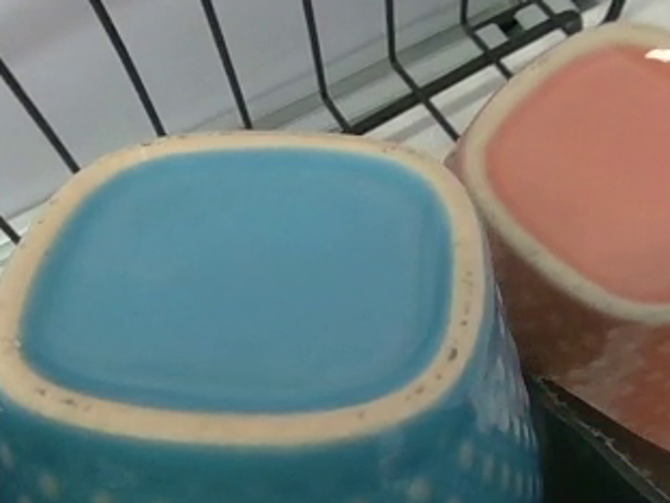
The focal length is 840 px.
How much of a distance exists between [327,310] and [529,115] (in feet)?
0.237

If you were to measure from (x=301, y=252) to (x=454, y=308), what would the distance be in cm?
1.7

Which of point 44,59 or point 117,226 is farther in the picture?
point 44,59

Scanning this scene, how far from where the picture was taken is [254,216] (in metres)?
0.094

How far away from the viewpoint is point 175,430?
0.247ft

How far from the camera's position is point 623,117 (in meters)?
0.140

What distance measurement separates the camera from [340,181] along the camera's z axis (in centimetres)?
9.7

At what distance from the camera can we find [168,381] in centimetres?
7.9

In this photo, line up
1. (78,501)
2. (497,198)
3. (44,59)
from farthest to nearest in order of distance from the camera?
(44,59), (497,198), (78,501)

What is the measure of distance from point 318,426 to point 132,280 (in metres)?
0.027

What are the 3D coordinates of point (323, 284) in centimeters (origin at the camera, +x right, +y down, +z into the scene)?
(-0.1, 0.4, 8.7)

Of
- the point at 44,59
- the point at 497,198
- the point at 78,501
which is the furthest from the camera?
the point at 44,59

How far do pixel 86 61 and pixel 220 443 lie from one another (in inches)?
9.47

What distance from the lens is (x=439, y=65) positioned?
29.5 centimetres

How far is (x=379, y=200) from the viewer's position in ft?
0.310

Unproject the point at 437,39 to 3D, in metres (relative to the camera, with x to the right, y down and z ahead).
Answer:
(0.036, -0.074, 0.303)

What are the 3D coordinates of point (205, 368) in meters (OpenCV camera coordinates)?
(-0.013, 0.011, 0.080)

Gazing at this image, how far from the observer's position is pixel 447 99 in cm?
28.6

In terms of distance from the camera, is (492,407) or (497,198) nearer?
(492,407)

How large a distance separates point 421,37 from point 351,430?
247 mm

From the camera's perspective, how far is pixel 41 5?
0.265 m

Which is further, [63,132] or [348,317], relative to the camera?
[63,132]

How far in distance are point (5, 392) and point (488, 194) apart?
8.3 centimetres
